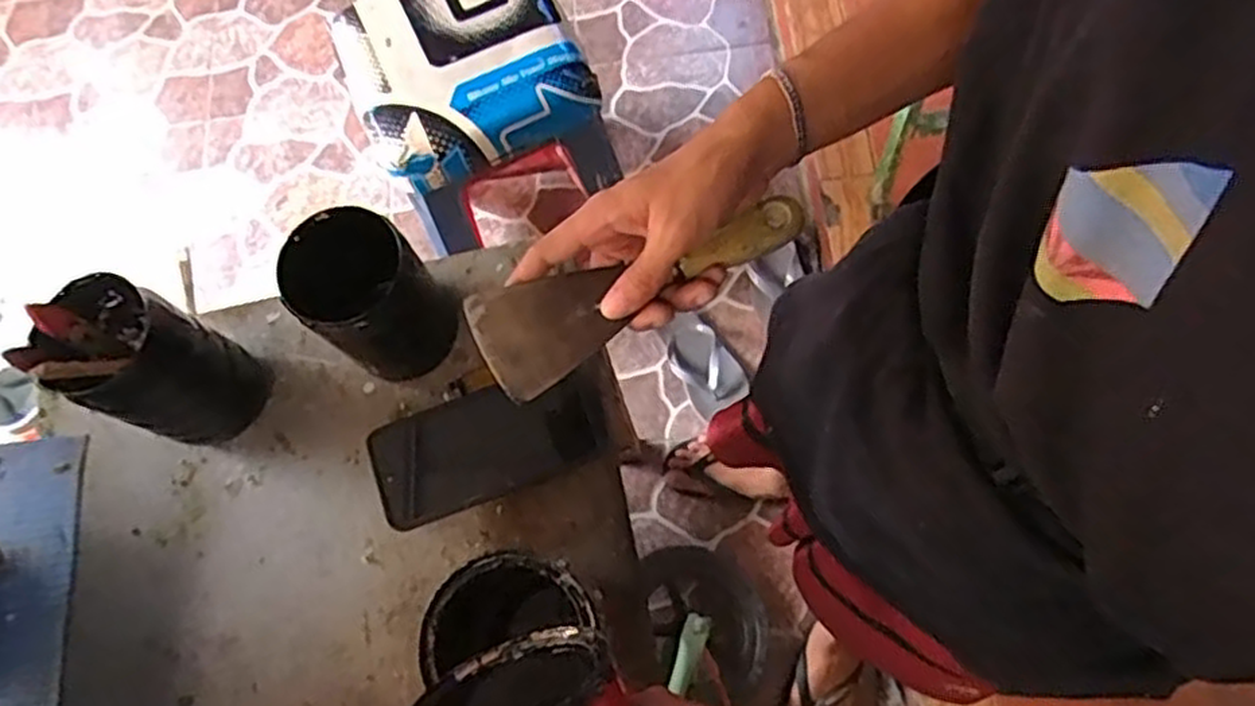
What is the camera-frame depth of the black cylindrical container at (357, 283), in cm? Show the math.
Opposite edges: (297, 226), (442, 362)
Actual size across the view ≈ 14.5 cm
Apparent size = √((442 - 297)² + (362 - 226)²) = 199 px
Focal length ≈ 830 px
Depth = focal length × actual size / apparent size = 830 × 14.5 / 199 = 60.5 cm
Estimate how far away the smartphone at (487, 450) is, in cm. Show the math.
Opposite edges: (375, 482), (601, 400)
Actual size across the view ≈ 17.7 cm
Apparent size = √((601 - 375)² + (482 - 400)²) = 240 px
Depth = focal length × actual size / apparent size = 830 × 17.7 / 240 = 61.2 cm
